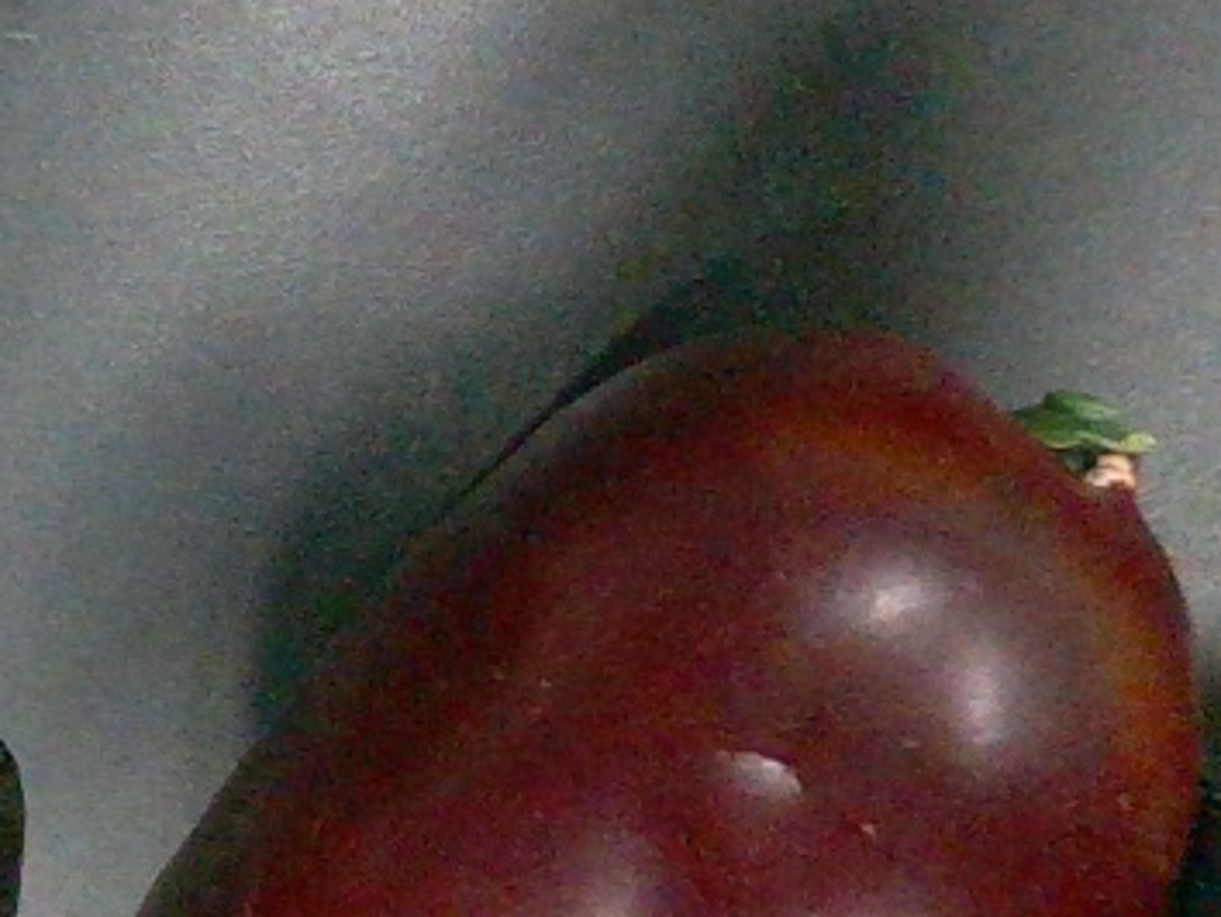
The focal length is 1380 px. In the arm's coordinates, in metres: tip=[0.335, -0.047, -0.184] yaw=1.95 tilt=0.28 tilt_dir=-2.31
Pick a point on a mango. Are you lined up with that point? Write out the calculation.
Mango: pixel (681, 894)
Going straight down, the gripper lands at: (581, 799)
Offset right in the image ≈ 0.007 m
Offset up in the image ≈ 0.004 m
Image right, in the arm's axes = (cos(yaw), sin(yaw)) = (cos(1.95), sin(1.95)) = (-0.370, 0.929)
Image up, in the arm's axes = (-sin(yaw), cos(yaw)) = (-0.929, -0.370)
Move = offset right × image right + offset up × image up = 0.007 × (-0.370, 0.929) + 0.004 × (-0.929, -0.370) = (-0.006, 0.005) m
Goal = tip + move = (0.335, -0.047) + (-0.006, 0.005) = (0.329, -0.042) m
Distance to move = √((-0.006)² + 0.005²) = 0.008 m
Lined up (within 0.02 m)? 0.008 < 0.02, so yes
